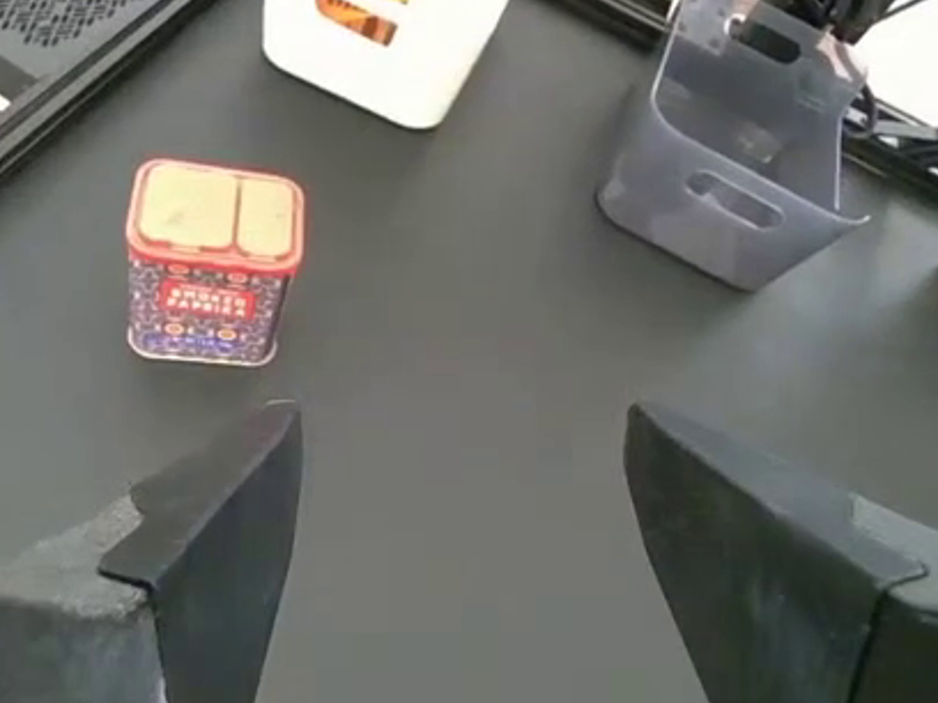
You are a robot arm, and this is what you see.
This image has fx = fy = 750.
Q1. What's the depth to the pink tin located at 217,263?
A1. About 0.279 m

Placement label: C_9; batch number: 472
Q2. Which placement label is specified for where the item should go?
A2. The specified placement label is C_9.

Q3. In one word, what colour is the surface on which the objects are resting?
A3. Grey

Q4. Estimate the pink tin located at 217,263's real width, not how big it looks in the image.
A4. About 0.062 m

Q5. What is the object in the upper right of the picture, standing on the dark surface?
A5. A translucent plastic bin

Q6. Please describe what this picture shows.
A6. A smoked paprika tin, a translucent plastic bin and part of a white object rest on a dark grey surface, with two dark gripper fingers in the foreground.

